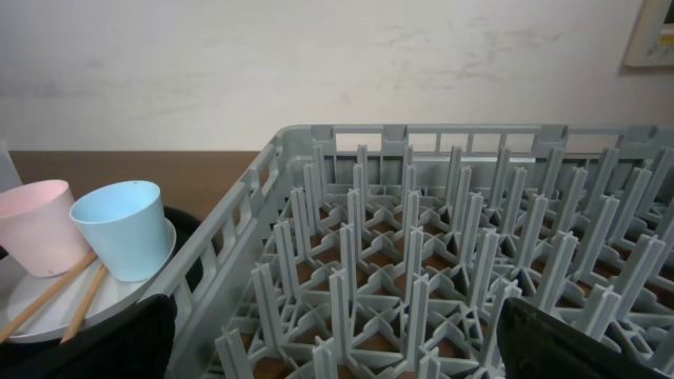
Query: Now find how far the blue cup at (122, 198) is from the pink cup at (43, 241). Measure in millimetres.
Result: 81 mm.
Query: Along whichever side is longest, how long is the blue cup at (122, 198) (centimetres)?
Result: 10.1 cm.
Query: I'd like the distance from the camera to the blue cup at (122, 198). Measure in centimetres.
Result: 35.1 cm.
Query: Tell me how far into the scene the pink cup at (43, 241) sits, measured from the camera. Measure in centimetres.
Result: 33.2 cm.
